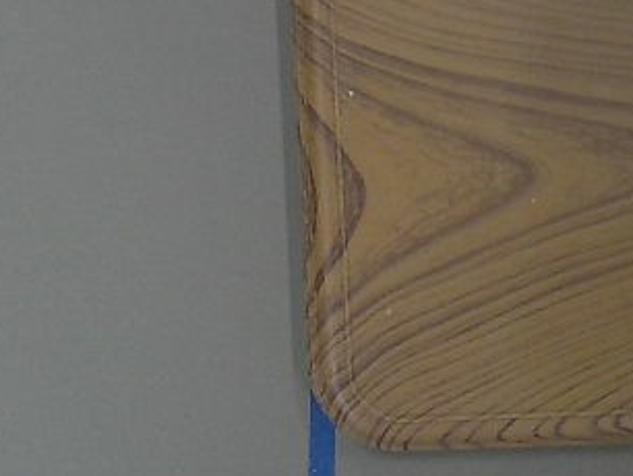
(1) In this picture, how far from the camera is point (x=176, y=325)?
Solution: about 37.9 cm
(2) the depth at point (x=621, y=294)?
Solution: about 38.6 cm
(3) What's the depth of point (x=530, y=52) in this frame?
Solution: about 37.9 cm
(4) Give the depth of point (x=228, y=272) relative to the camera.
Solution: about 38.1 cm
